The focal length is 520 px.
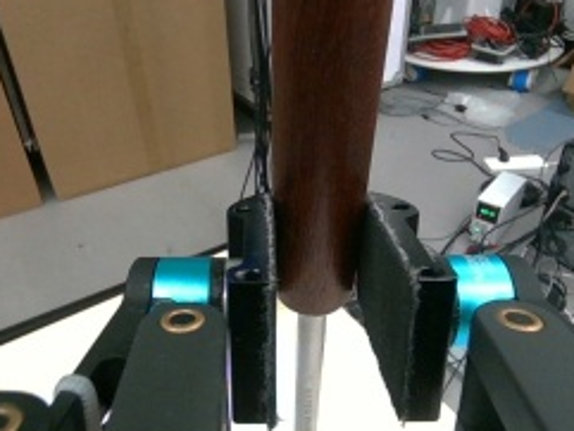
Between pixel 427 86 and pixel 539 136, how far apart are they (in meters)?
0.65

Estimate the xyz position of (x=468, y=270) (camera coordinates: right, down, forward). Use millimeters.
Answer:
(28, 9, 82)

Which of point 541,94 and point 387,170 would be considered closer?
point 387,170

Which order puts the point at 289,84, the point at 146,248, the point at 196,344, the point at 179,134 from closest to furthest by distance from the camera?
1. the point at 196,344
2. the point at 289,84
3. the point at 146,248
4. the point at 179,134

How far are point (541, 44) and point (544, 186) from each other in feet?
4.23

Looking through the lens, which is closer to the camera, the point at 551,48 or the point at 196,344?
the point at 196,344

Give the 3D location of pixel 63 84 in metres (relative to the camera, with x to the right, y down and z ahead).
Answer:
(-0.742, -0.434, 1.680)

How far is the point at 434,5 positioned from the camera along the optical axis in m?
2.79

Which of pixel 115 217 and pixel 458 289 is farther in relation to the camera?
pixel 115 217

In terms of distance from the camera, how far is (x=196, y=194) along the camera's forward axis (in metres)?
1.90

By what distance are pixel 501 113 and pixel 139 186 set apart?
1.63 meters

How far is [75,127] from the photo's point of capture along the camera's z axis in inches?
69.83

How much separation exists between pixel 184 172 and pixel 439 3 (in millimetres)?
1689

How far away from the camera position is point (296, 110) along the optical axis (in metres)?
0.09

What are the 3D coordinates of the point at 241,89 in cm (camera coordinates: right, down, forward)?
(-19.3, -53.3, 218.5)

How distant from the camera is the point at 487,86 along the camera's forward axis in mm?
2626

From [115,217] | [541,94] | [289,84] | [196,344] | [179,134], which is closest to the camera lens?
[196,344]

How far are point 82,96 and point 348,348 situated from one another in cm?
154.0

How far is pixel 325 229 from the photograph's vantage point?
0.10 m

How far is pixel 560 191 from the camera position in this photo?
4.813 feet

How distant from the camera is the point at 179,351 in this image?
0.203 ft

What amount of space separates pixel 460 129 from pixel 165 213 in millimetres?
1309

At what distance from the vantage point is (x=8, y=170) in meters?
1.72
